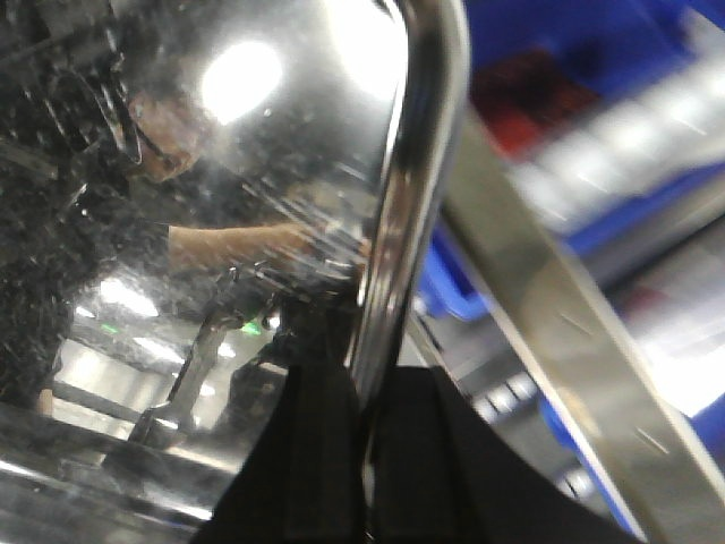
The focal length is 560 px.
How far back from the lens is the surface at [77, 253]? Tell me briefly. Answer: Its depth is about 16.8 cm.
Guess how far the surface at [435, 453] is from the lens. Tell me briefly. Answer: The surface at [435, 453] sits about 8.4 cm away.
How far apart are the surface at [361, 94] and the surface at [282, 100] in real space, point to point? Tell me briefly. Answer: Close to 2.1 cm.
